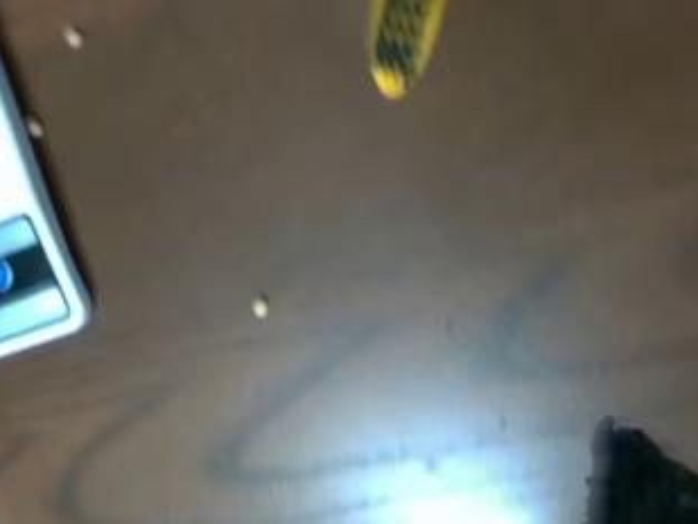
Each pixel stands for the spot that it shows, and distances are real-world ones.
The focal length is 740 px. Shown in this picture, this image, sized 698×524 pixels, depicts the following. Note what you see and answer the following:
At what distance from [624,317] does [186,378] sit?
19.8cm

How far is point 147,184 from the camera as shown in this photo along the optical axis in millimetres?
344

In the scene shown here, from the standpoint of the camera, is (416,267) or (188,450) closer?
(416,267)

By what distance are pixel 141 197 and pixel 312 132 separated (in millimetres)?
89

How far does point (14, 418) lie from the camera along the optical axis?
371 millimetres

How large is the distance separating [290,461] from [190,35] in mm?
206

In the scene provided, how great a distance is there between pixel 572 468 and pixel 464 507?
50mm

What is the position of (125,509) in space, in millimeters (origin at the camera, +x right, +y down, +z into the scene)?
(-116, 128, 367)

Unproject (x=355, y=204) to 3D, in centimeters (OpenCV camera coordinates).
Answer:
(0.2, -2.6, 33.0)

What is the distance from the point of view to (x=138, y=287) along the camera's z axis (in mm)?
351

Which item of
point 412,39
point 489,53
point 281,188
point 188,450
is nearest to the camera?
point 412,39

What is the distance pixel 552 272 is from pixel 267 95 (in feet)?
0.48

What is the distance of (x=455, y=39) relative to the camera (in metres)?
0.32

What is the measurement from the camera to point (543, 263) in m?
0.32

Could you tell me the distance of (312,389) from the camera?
1.125 ft

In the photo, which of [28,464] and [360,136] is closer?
[360,136]

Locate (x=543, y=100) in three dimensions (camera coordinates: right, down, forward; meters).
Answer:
(0.079, -0.067, 0.313)

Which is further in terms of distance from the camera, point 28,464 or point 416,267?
point 28,464

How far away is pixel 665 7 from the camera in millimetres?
302

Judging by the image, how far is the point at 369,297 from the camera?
33.4cm

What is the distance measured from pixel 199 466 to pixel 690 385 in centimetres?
22.2

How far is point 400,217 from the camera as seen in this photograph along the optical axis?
1.074 ft

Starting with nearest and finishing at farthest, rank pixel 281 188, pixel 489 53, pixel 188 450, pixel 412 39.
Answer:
pixel 412 39, pixel 489 53, pixel 281 188, pixel 188 450
